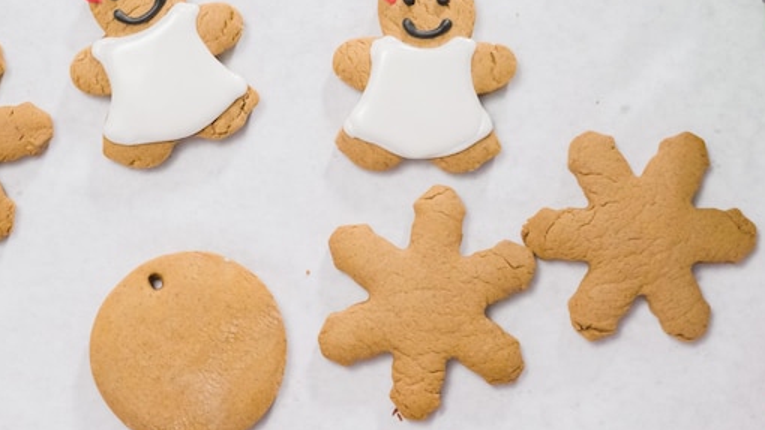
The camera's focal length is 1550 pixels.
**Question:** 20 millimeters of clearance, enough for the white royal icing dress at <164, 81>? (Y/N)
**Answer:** N

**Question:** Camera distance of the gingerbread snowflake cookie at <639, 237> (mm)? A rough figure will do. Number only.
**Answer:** 600

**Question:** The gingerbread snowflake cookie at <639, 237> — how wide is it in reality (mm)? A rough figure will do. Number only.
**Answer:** 87

